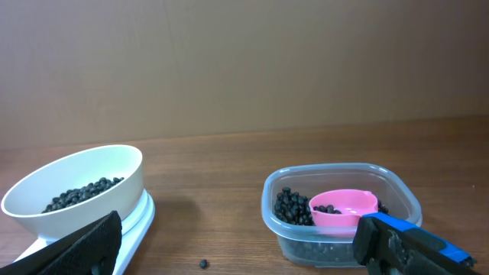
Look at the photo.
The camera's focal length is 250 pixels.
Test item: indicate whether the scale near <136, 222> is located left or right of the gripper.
Left.
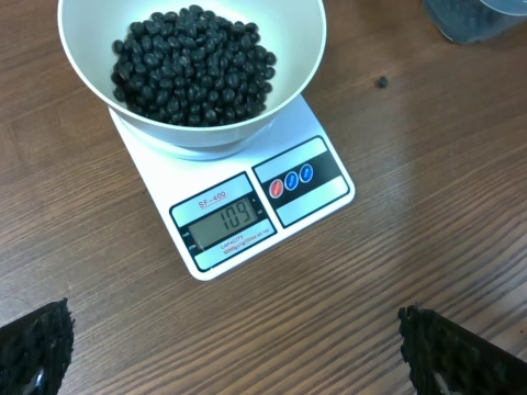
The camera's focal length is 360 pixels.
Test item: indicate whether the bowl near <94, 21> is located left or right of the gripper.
Left.
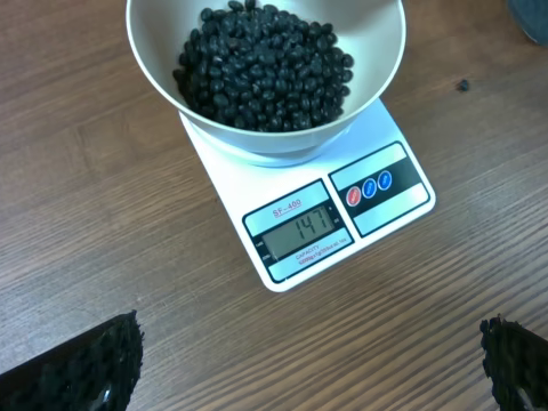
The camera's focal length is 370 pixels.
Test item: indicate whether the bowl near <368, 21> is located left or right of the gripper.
Right.
